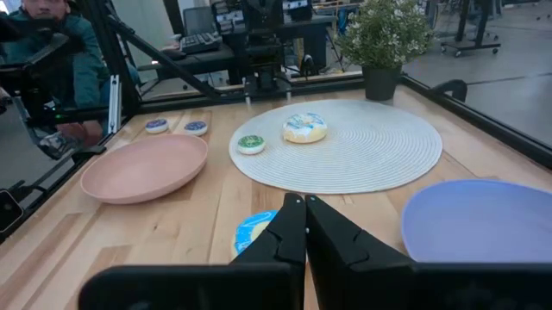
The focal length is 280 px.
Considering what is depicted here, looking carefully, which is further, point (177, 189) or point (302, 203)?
point (177, 189)

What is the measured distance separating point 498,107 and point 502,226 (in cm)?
267.5

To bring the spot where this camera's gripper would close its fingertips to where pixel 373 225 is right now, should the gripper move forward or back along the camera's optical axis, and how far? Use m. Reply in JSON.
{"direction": "forward", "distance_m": 0.207}

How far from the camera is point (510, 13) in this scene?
13.877ft

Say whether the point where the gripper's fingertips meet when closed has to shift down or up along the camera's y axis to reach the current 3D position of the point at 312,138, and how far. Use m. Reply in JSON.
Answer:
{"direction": "up", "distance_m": 0.053}

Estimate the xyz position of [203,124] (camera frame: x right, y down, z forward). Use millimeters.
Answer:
(-157, -72, 609)

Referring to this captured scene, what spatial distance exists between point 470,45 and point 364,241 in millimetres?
4635

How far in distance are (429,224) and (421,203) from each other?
24 mm

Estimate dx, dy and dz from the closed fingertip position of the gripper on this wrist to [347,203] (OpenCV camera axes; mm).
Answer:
(81, 40, 244)

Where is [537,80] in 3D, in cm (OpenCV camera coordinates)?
(259.2, -76.3, 273.4)

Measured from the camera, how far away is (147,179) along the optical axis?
443mm

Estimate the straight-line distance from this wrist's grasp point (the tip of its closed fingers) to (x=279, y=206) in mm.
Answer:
259

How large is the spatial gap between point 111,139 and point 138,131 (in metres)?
0.057

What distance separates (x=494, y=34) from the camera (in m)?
4.109

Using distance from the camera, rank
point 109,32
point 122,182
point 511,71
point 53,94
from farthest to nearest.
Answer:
point 511,71 > point 53,94 > point 109,32 > point 122,182

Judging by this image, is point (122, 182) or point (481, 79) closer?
point (122, 182)

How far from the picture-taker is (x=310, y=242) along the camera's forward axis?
0.289ft

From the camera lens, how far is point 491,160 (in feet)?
1.320

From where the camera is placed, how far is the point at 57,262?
1.036 feet

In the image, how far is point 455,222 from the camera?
11.81 inches

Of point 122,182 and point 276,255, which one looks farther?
point 122,182

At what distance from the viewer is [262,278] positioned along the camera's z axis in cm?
3.5

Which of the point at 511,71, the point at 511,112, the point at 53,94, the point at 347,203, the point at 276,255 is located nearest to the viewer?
the point at 276,255

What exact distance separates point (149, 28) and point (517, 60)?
4.220 metres

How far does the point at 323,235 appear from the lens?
7.5 cm

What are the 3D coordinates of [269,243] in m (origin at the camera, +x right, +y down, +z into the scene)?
(-0.001, 0.021, 0.067)

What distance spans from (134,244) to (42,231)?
14.8 cm
